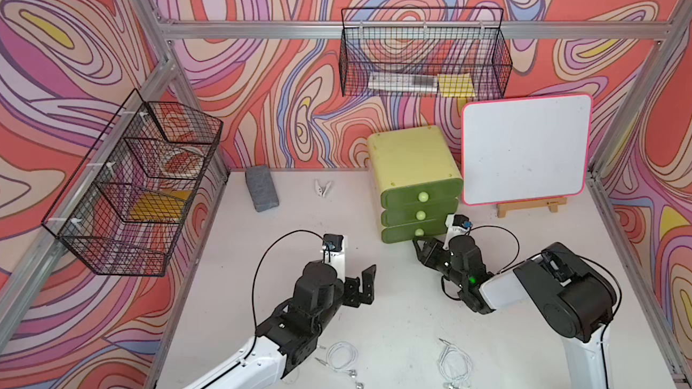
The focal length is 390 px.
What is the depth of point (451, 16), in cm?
91.4
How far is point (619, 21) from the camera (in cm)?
91.2
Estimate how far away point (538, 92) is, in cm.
105.5
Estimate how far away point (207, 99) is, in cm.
105.8
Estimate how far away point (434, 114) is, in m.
1.120
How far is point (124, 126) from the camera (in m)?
0.773
